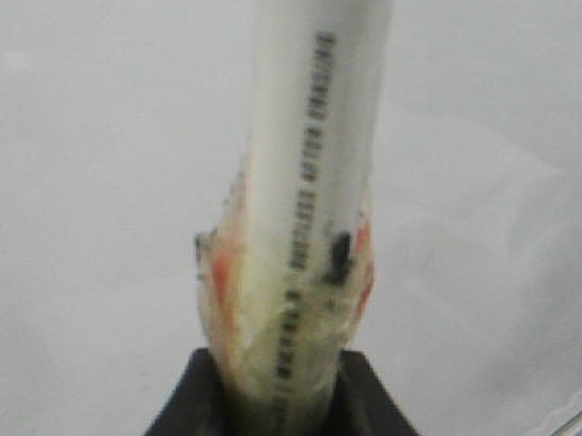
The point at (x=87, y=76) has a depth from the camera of 171 mm.
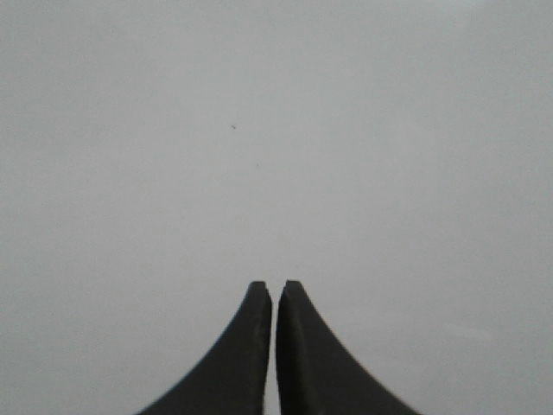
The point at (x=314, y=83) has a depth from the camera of 288 mm.
